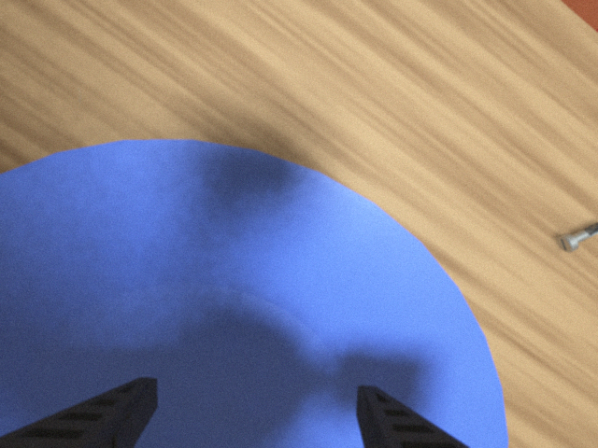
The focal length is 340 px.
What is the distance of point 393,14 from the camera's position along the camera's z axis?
127 millimetres

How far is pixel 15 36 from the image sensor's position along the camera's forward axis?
0.12m

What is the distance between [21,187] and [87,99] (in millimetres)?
39

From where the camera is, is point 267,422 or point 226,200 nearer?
point 226,200

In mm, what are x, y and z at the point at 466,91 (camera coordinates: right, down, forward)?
(65, -51, 132)

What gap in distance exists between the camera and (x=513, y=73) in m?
0.13

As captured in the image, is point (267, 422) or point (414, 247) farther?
point (267, 422)

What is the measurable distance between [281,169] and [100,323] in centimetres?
9.3

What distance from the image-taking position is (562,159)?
13.7cm

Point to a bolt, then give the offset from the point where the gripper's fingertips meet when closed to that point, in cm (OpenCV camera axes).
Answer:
(572,240), offset (12.0, -4.8, 2.5)

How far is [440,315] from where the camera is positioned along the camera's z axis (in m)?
0.12

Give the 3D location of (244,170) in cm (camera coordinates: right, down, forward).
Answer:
(-1.8, -1.8, 11.5)

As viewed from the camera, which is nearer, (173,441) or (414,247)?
(414,247)

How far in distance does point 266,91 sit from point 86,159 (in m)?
0.07

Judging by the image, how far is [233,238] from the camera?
0.12 m

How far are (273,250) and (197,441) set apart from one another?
0.286 feet

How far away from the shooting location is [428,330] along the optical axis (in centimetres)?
12.7

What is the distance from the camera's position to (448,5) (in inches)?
5.03
